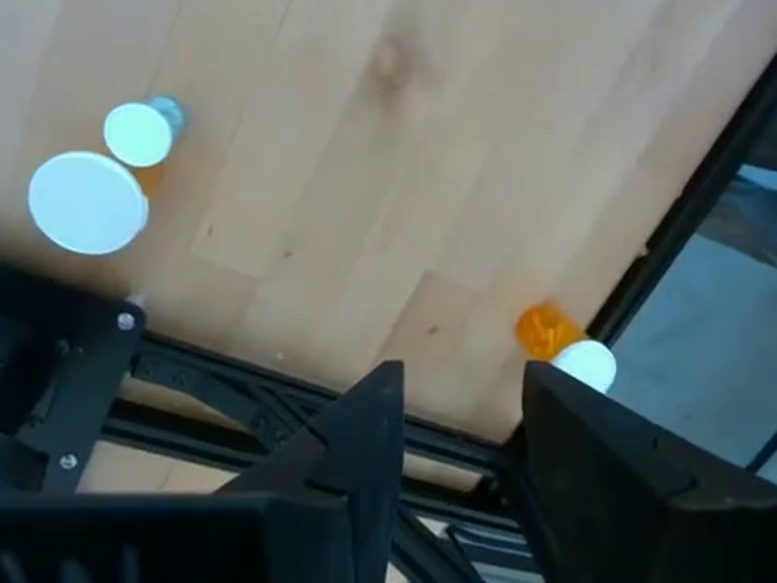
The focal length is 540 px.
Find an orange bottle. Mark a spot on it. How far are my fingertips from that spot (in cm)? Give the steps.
Where the fingertips would meet: pixel (460, 384), depth ≈ 11.0 cm
Orange bottle: pixel (548, 331), depth ≈ 37.6 cm
Ahead = object depth − fingertip depth = 37.6 − 11.0 = 26.6 cm
Right of the fingertips ≈ 8.6 cm
Down from the fingertips ≈ 0.9 cm
Distance = √(ahead² + right² + down²) = √(26.6² + 8.6² + 0.9²) = 28.0 cm
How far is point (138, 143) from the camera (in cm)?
23.1
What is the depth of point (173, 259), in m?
0.32
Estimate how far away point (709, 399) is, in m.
1.58
